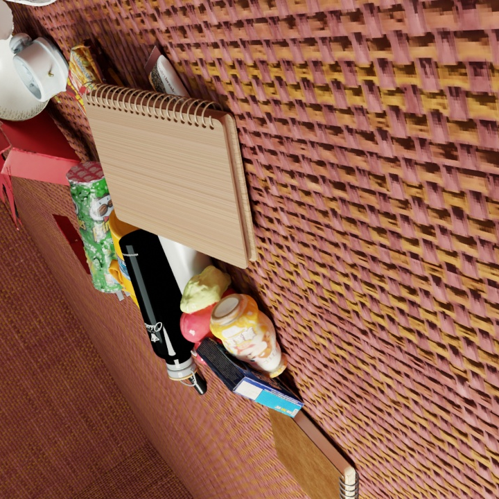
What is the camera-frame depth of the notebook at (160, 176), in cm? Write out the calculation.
Edges: (90, 89), (255, 260)
Physical span parallel to the image plane ≈ 24.5 cm
Span in the image = √((255 - 90)² + (260 - 89)²) = 238 px
Focal length ≈ 640 px
Depth = focal length × physical span / span in the image = 640 × 24.5 / 238 = 65.9 cm
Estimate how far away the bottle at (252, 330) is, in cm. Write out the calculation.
Edges: (219, 300), (279, 374)
Physical span parallel to the image plane ≈ 11.3 cm
Span in the image = √((279 - 219)² + (374 - 300)²) = 95 px
Depth = focal length × physical span / span in the image = 640 × 11.3 / 95 = 76.1 cm
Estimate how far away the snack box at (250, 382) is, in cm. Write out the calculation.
Edges: (197, 349), (297, 412)
Physical span parallel to the image plane ≈ 14.8 cm
Span in the image = √((297 - 197)² + (412 - 349)²) = 118 px
Depth = focal length × physical span / span in the image = 640 × 14.8 / 118 = 80.3 cm
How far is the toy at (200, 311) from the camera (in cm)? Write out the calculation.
Edges: (228, 275), (193, 350)
Physical span parallel to the image plane ≈ 10.4 cm
Span in the image = √((228 - 193)² + (350 - 275)²) = 83 px
Depth = focal length × physical span / span in the image = 640 × 10.4 / 83 = 80.2 cm
